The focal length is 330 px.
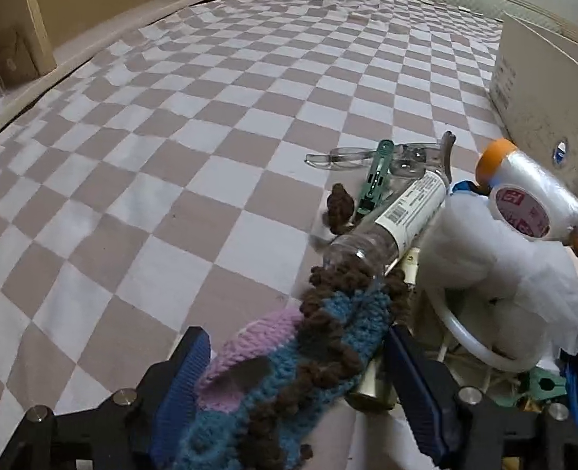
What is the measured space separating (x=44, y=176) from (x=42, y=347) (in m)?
0.14

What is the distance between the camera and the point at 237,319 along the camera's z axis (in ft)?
0.43

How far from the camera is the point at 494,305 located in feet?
0.35

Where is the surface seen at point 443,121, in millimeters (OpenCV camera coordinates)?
(147, -110, 274)

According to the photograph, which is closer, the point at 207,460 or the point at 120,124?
the point at 207,460

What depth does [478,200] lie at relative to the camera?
0.11 metres

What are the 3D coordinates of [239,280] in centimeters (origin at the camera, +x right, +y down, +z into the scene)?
(-2.2, 2.1, 14.4)

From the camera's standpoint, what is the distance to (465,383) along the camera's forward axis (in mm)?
111

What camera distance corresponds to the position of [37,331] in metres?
0.12

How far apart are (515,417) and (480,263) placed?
0.06 metres

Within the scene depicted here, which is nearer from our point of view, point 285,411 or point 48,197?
point 285,411

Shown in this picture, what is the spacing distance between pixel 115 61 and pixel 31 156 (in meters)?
0.21

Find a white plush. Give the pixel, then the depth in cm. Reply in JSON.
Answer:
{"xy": [492, 277], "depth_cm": 9.9}

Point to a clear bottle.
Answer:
[390,224]

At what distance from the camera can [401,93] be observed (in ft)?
1.01

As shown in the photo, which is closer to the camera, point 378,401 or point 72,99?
point 378,401

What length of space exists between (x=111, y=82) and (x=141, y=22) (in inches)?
10.12

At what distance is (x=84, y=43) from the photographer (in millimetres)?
395

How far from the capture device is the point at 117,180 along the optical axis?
0.614 feet
